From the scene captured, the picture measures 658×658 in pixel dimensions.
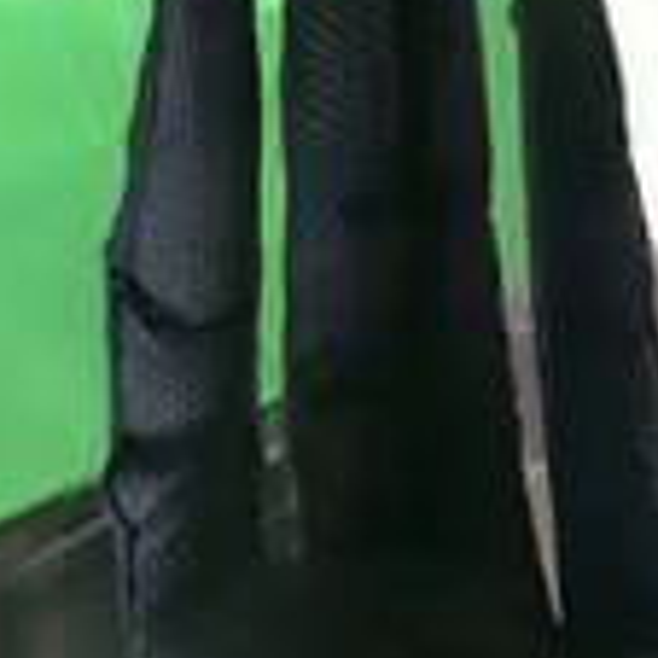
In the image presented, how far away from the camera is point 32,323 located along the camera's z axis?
1.096 metres

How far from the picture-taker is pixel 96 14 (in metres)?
1.034

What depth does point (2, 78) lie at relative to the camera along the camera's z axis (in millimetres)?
1002

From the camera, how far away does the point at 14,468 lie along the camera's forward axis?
3.697 ft

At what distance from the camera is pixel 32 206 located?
41.74 inches

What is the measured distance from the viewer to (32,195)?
1.056 meters

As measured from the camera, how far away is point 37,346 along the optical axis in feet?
3.630

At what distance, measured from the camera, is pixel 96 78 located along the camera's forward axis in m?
1.058
